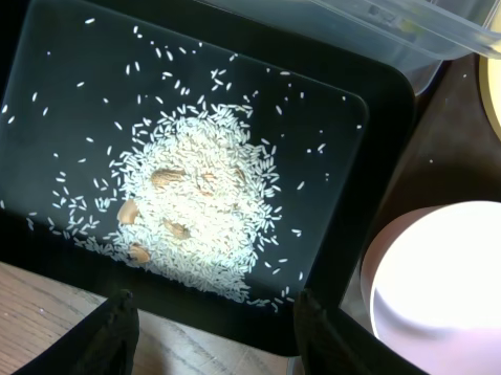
You're trying to reach the black tray at [361, 112]. Move left or right?
A. right
B. left
-> A
Forward distance along the gripper's axis, fingertips to the black tray at [361, 112]?
A. 161 mm
B. 80 mm
-> A
In the wrist image, what vertical offset does the black tray at [361, 112] have from the end effector's pointing axis?
-> up 16 mm
